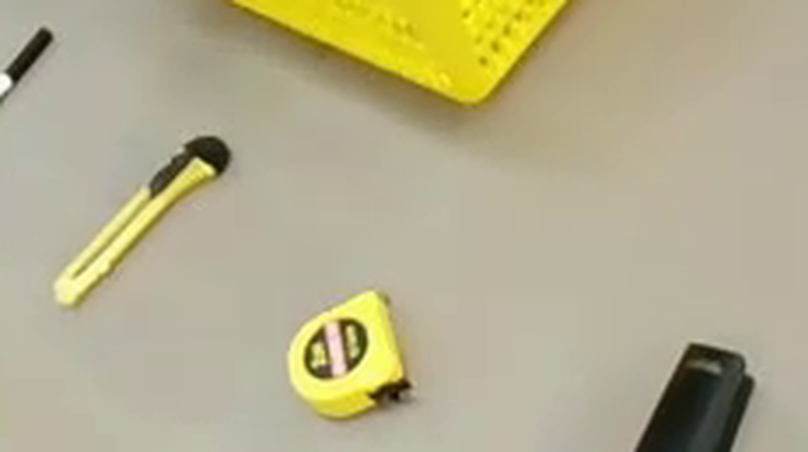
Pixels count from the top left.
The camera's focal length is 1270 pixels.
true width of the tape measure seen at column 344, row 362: 61 millimetres
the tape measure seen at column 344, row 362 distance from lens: 661 millimetres
